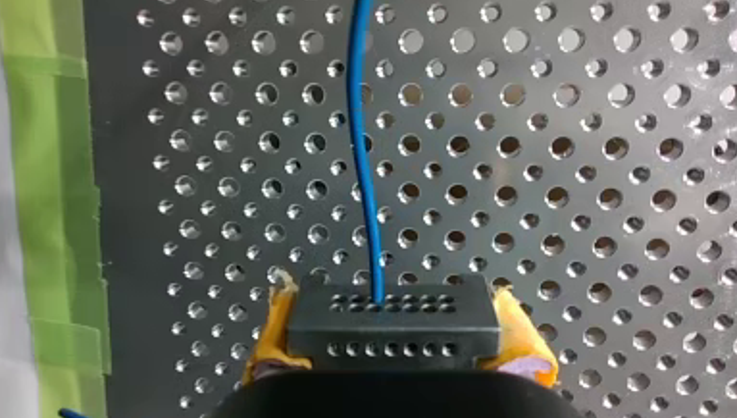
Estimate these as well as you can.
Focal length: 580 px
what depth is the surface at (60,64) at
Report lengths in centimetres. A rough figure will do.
26 cm from the camera.

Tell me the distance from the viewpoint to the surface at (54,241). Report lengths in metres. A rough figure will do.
Roughly 0.28 m.

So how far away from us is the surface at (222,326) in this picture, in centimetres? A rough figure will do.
It's about 28 cm away.

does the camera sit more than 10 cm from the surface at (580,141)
yes

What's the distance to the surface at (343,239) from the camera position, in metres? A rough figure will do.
0.25 m, roughly.

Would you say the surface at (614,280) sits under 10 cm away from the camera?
no

